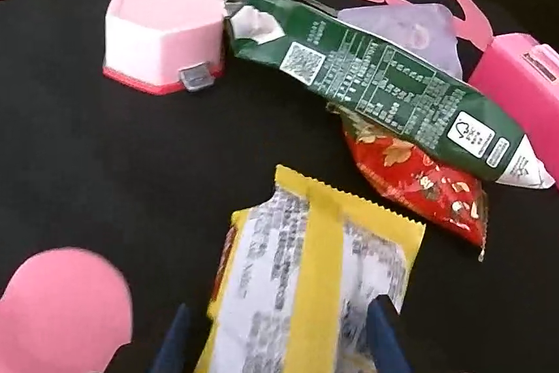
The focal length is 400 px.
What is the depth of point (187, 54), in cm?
17.4
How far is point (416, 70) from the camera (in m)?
0.158
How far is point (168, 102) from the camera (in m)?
0.178
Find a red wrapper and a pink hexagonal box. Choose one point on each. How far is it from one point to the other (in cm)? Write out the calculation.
Red wrapper: pixel (423, 180), depth ≈ 15.2 cm
Pink hexagonal box: pixel (166, 33), depth ≈ 16.1 cm
Gap in the image plane ≈ 12.6 cm
Depth gap = 16.1 − 15.2 = 0.9 cm
Distance = √(gap in the image plane² + depth gap²) = √(12.6² + 0.9²) = 12.6 cm
